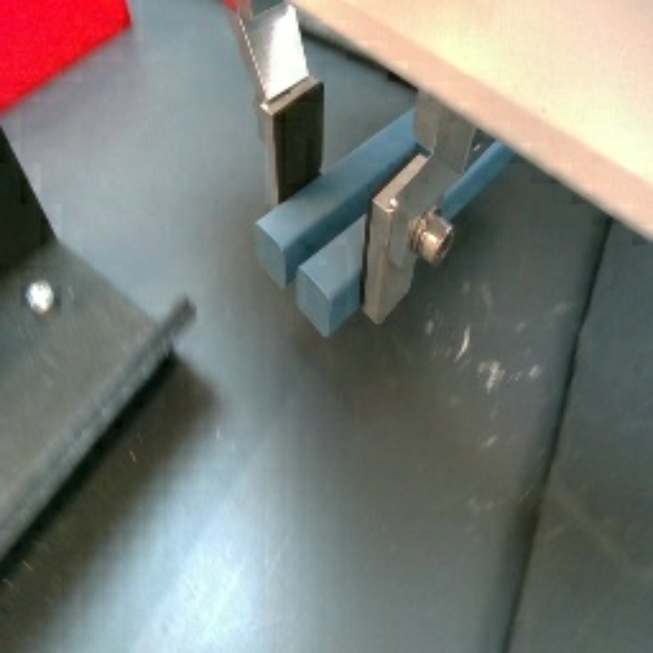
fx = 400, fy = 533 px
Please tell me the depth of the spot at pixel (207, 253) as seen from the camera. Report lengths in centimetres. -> 19.4
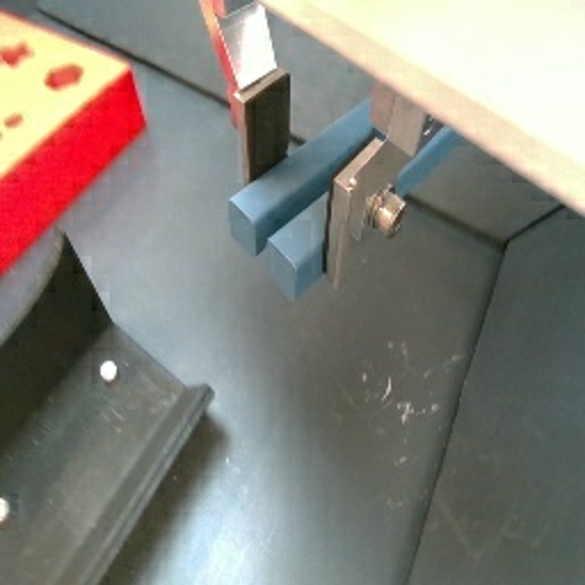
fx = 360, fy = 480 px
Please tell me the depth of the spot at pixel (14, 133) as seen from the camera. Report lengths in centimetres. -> 28.3
